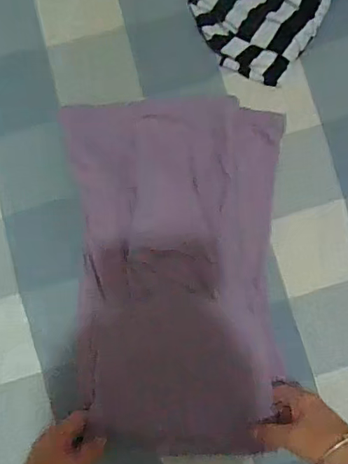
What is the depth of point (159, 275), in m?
0.521
